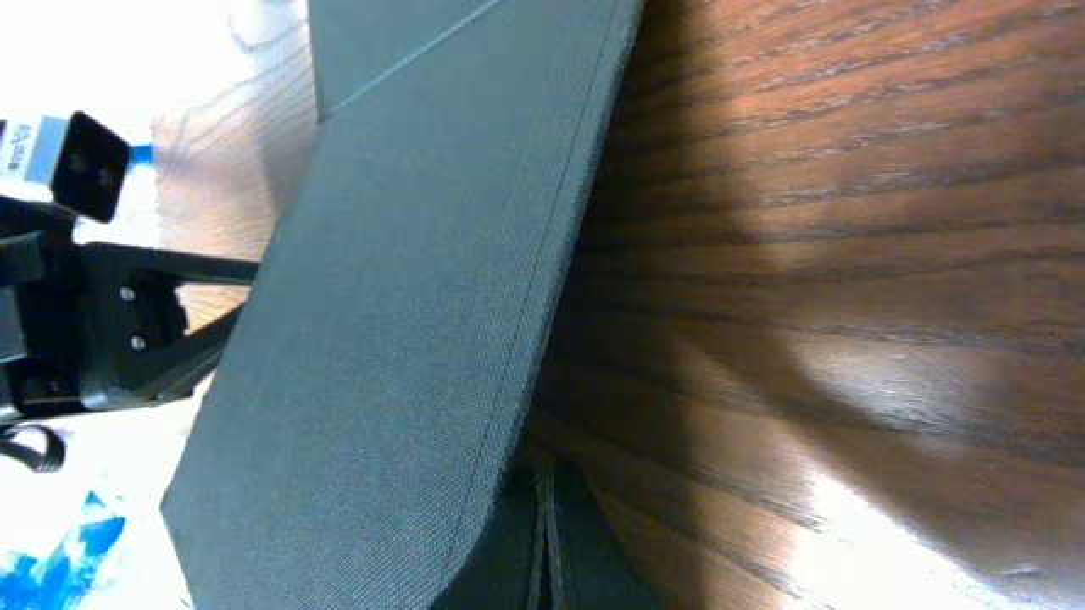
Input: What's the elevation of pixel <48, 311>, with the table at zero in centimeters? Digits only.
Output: 10.7
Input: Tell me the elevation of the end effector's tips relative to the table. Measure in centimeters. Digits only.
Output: 4.0
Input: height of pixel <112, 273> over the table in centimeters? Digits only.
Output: 8.6
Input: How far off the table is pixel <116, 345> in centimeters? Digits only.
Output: 8.8
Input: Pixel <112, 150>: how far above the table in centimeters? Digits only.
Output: 7.8
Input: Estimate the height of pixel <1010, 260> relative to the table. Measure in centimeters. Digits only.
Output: 0.0
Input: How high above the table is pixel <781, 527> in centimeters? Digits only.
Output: 0.0
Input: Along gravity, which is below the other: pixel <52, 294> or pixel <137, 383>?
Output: pixel <137, 383>
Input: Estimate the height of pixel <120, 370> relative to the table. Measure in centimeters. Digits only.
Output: 8.8
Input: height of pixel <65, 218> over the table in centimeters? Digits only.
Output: 9.8
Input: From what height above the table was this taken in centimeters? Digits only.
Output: 9.6
